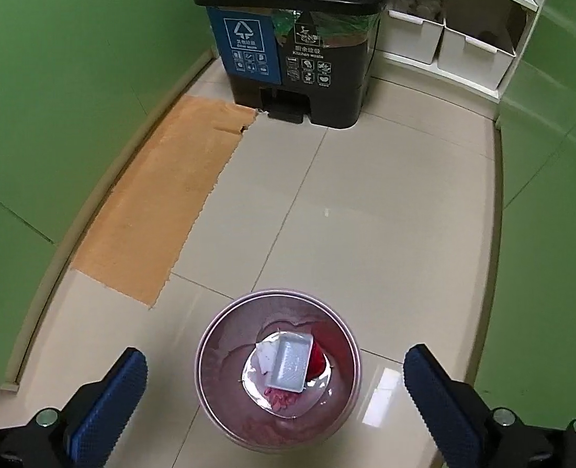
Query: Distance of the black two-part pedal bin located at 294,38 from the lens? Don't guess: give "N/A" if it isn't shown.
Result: 22.9 inches
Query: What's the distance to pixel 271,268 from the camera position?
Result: 25.2 inches
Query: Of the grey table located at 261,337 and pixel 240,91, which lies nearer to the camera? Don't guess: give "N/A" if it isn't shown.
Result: N/A
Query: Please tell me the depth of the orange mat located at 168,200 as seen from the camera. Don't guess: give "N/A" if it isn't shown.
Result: 28.8 inches
